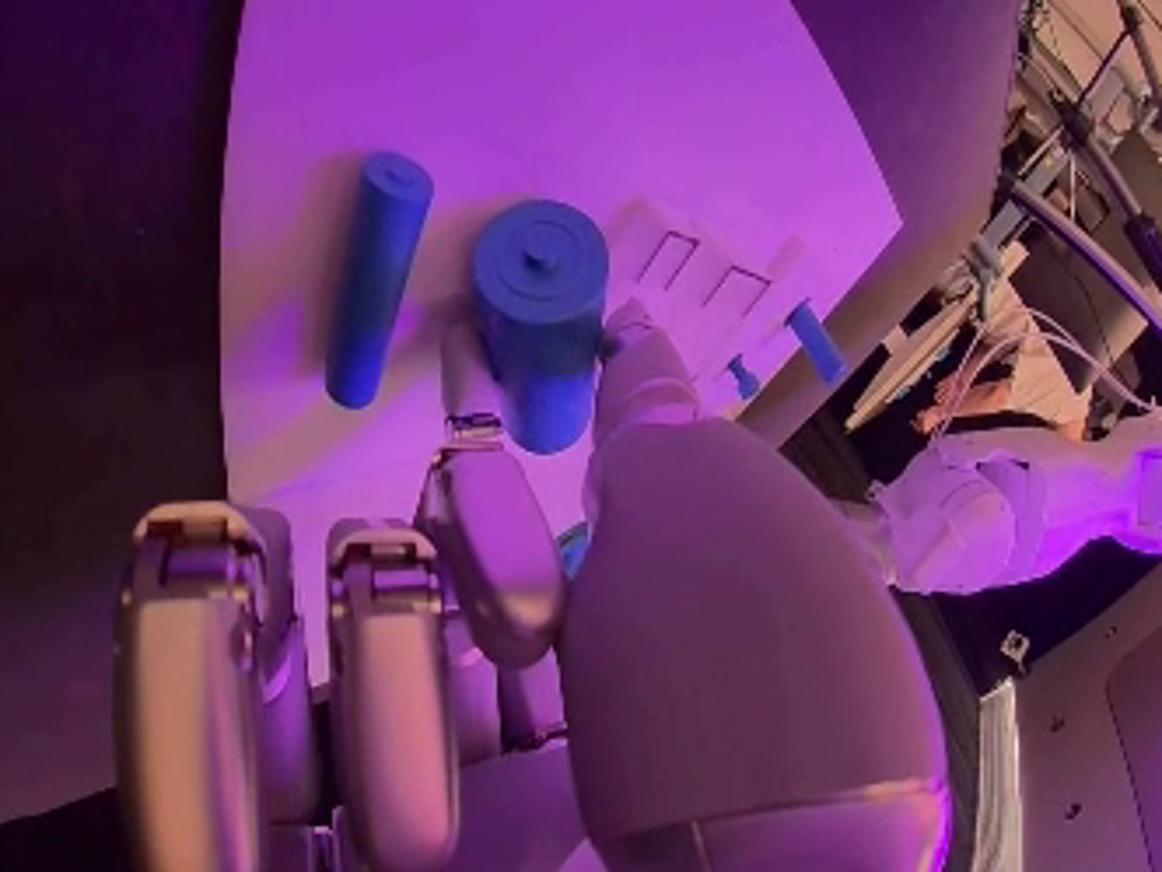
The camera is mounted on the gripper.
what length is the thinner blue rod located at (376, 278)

~5.0 cm

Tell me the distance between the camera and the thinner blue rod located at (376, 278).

~8.7 cm

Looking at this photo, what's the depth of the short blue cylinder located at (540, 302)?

~10.4 cm

